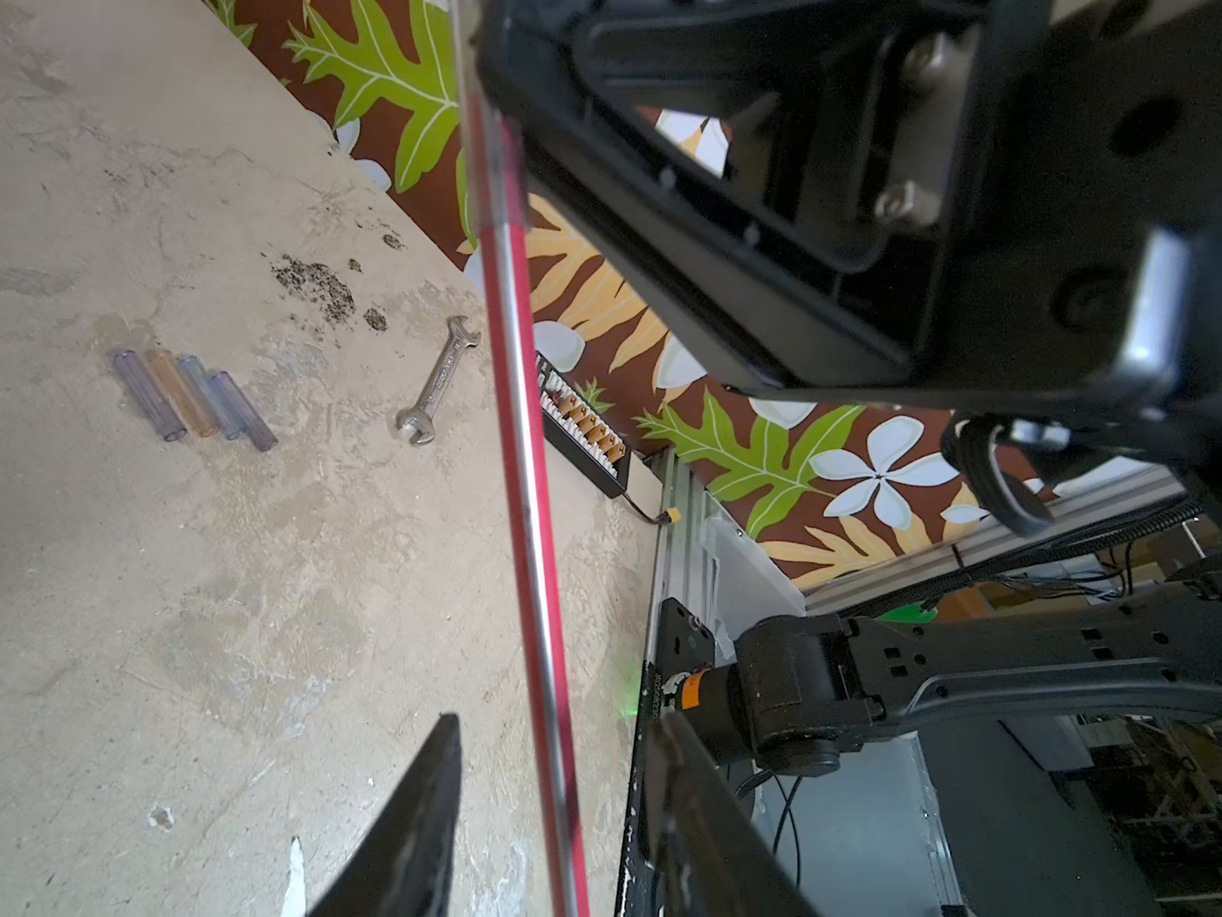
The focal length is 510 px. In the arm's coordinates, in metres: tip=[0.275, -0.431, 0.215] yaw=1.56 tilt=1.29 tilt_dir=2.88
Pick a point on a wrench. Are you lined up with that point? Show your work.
Wrench: pixel (418, 418)
Going straight down, the gripper lands at: (233, 853)
Offset right in the picture ≈ 0.027 m
Offset up in the picture ≈ 0.242 m
Picture right, in the arm's axes = (cos(yaw), sin(yaw)) = (cos(1.56), sin(1.56)) = (0.011, 1.000)
Picture up, in the arm's axes = (-sin(yaw), cos(yaw)) = (-1.000, 0.011)
Move = offset right · picture right + offset up · picture up = 0.027 · (0.011, 1.000) + 0.242 · (-1.000, 0.011) = (-0.242, 0.030) m
New position = tip + move = (0.275, -0.431) + (-0.242, 0.030) = (0.033, -0.401) m
Length of the move = √((-0.242)² + 0.030²) = 0.244 m
Lined up (within 0.02 m)? 0.244 ≥ 0.02, so no
